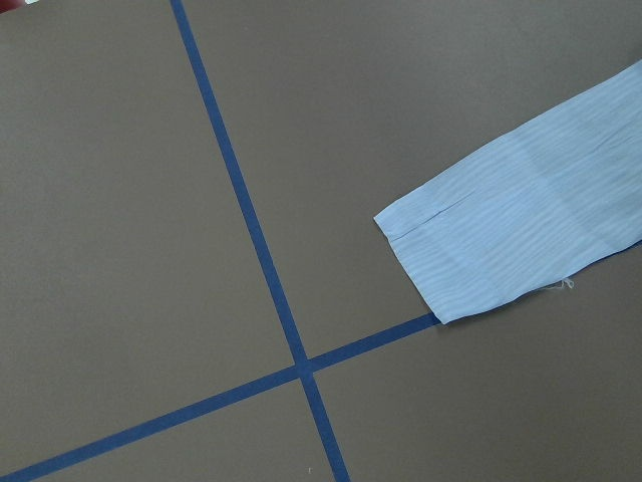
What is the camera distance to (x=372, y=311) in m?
0.356

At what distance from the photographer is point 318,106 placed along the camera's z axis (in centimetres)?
39.7

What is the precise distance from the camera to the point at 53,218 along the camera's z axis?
382mm

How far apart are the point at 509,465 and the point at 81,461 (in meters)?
0.307

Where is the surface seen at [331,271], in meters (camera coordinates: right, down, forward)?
(0.008, 0.022, 0.364)

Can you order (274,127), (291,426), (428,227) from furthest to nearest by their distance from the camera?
(274,127) → (428,227) → (291,426)

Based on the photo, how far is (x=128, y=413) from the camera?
0.345 meters

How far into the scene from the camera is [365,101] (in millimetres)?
397

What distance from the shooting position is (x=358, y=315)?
0.356 meters

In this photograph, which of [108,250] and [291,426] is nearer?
[291,426]

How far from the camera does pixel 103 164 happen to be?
392 millimetres

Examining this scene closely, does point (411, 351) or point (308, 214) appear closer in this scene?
point (411, 351)

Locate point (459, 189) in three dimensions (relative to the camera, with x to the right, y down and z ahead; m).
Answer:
(0.112, -0.044, 0.376)

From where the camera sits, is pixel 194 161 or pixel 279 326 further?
pixel 194 161

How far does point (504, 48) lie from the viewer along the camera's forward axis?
15.93 inches

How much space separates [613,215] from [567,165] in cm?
5.3

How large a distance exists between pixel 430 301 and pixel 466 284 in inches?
1.21

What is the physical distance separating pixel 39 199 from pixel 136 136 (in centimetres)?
9.5

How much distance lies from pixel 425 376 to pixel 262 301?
0.135 m

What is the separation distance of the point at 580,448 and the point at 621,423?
0.116 feet

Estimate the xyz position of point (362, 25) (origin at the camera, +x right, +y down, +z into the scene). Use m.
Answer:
(0.037, -0.194, 0.414)

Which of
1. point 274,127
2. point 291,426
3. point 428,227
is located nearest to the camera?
point 291,426

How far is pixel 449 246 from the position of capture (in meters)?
0.364
